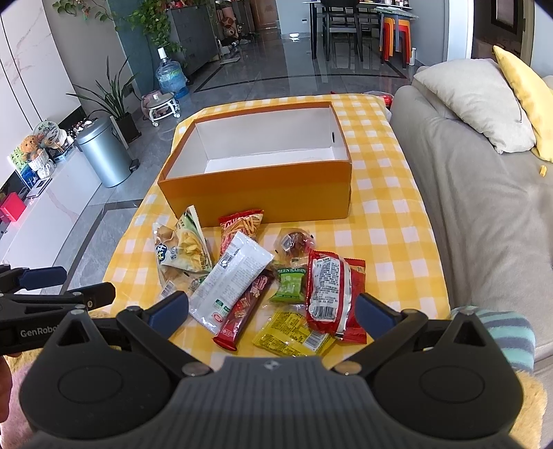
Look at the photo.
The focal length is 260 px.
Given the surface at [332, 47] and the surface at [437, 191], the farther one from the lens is the surface at [332, 47].
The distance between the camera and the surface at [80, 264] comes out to 100.6 cm.
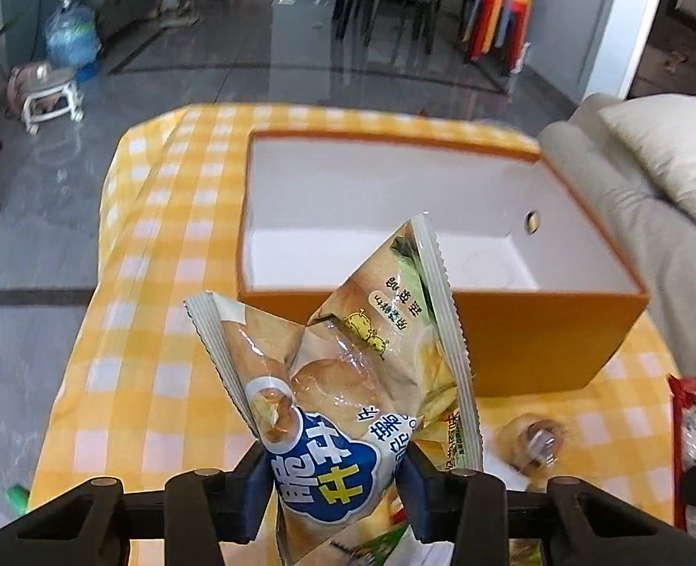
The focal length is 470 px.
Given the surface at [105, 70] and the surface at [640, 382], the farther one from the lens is the surface at [105, 70].
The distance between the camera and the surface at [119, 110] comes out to 168.7 cm.
